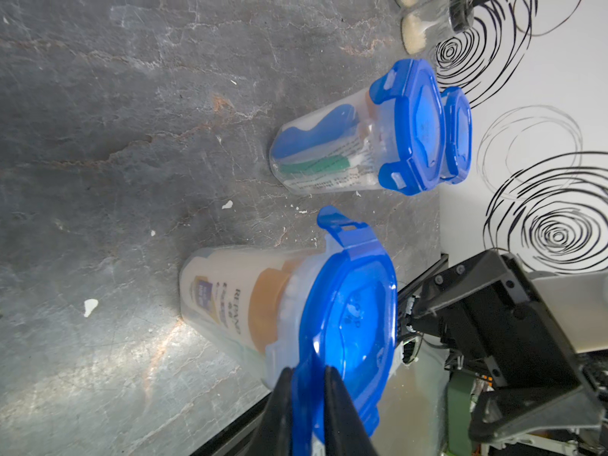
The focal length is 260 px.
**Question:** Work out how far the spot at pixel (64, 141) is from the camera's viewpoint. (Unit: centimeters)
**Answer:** 15.3 cm

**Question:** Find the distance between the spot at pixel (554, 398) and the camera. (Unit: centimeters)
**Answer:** 15.4 cm

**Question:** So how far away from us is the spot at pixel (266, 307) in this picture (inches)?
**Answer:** 4.7 in

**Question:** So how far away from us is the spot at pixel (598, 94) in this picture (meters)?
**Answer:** 0.509 m

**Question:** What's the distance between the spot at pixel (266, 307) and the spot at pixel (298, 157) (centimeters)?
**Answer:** 14.9 cm

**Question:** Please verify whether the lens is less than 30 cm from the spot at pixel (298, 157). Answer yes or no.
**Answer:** yes

